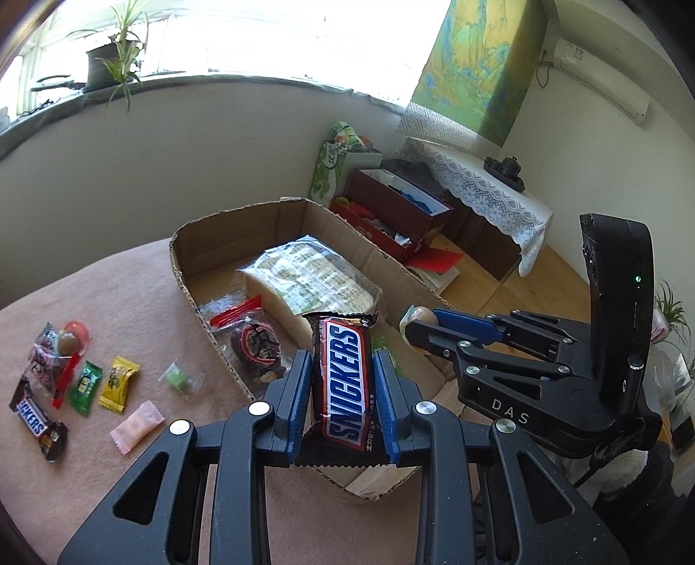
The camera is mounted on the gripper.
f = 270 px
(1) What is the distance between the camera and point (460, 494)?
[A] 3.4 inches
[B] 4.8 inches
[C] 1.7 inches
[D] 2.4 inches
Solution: [C]
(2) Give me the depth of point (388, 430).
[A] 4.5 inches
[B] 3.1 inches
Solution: [B]
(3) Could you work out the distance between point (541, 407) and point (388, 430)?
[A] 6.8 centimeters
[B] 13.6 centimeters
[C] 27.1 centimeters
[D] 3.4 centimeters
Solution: [A]
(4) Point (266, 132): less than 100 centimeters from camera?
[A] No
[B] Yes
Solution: [B]
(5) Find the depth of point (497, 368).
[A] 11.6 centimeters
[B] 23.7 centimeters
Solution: [A]
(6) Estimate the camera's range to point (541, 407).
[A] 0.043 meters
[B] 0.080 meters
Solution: [B]
